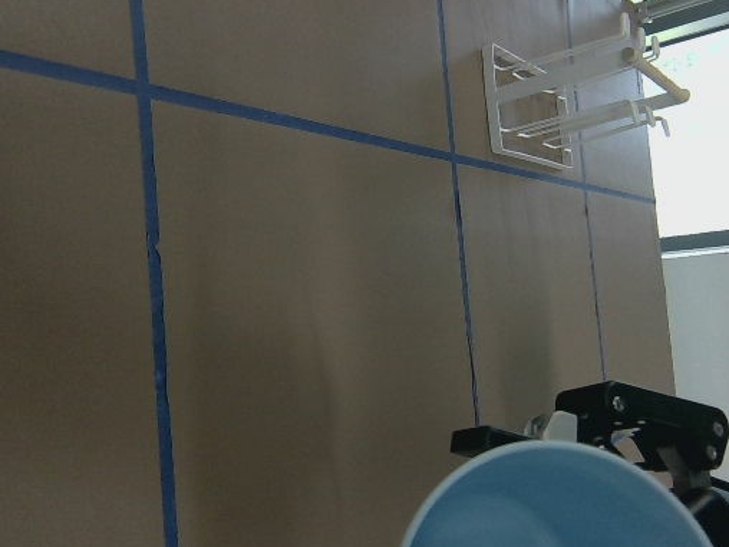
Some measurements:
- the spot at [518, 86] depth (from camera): 0.79m
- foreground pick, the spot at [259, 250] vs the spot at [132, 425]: the spot at [132, 425]
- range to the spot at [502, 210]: 0.82m
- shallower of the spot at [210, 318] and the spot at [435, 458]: the spot at [210, 318]
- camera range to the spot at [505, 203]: 0.83m
